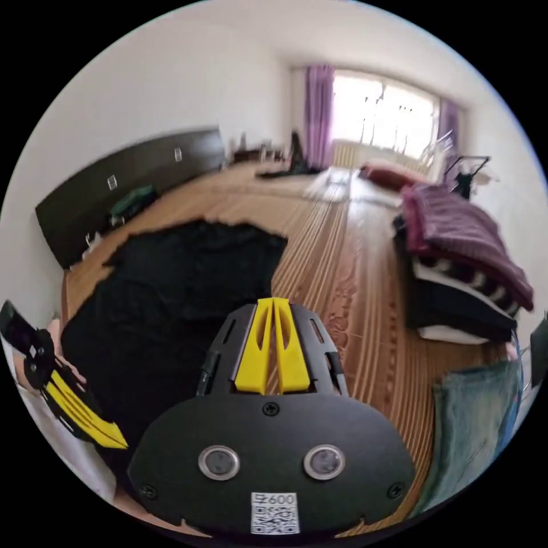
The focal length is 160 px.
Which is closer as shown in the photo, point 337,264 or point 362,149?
point 337,264

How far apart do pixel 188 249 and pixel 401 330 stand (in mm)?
631

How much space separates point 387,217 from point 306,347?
2.305 ft

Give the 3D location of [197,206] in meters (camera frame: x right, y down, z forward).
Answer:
(-0.405, -0.414, 0.783)

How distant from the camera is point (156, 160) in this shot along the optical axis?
115.9 cm

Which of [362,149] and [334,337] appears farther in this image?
[362,149]

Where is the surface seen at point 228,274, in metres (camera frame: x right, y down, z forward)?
(-0.109, -0.018, 0.409)

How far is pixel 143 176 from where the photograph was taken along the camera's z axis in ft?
3.660

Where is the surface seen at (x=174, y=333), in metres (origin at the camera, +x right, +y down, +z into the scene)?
(-0.205, 0.112, 0.298)

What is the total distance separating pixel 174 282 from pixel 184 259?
0.100 m

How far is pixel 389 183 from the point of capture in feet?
2.535

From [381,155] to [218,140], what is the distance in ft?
12.029

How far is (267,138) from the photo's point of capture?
253.3cm

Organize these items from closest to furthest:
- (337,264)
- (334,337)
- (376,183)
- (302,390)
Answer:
(302,390) → (334,337) → (337,264) → (376,183)

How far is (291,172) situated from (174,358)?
135.0cm

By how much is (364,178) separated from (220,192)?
3.339ft

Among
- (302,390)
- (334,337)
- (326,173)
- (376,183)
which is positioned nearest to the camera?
(302,390)

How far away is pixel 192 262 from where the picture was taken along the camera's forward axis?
45.8cm

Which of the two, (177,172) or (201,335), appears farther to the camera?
(177,172)

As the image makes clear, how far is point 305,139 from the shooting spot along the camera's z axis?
10.143 ft

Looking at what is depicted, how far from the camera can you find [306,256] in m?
0.431

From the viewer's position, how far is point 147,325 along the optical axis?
1.013 ft

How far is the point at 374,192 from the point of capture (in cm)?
72.7
